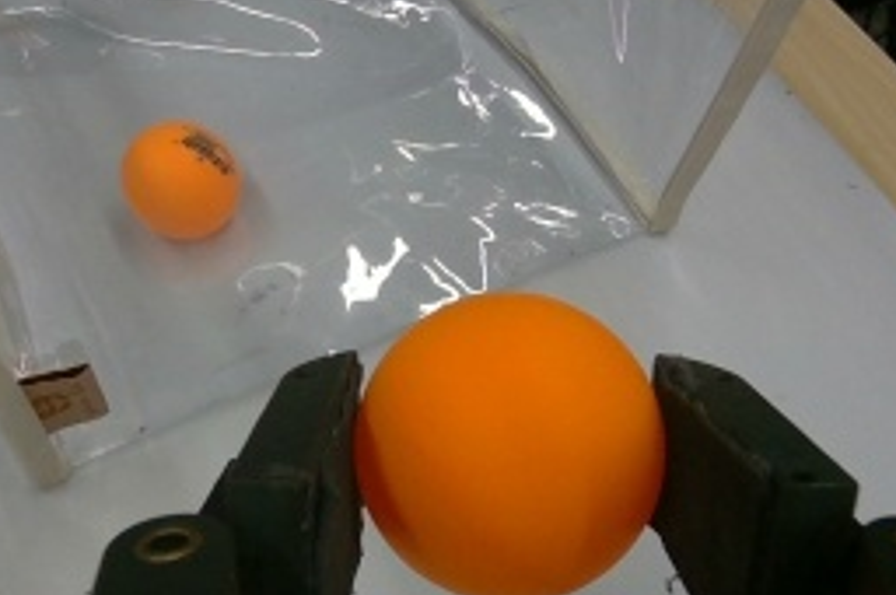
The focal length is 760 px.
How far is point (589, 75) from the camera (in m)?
0.344
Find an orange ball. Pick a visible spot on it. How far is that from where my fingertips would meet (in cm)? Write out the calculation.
Where the fingertips would meet: at (503, 414), depth ≈ 11.2 cm
Orange ball: at (509, 442), depth ≈ 7.8 cm
Ahead = object depth − fingertip depth = 7.8 − 11.2 = -3.4 cm
Right of the fingertips ≈ -0.2 cm
Down from the fingertips ≈ 0.1 cm
Total distance = √(ahead² + right² + down²) = √((-3.4)² + (-0.2)² + 0.1²) = 3.4 cm
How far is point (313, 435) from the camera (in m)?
0.079
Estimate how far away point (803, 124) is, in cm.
34.9
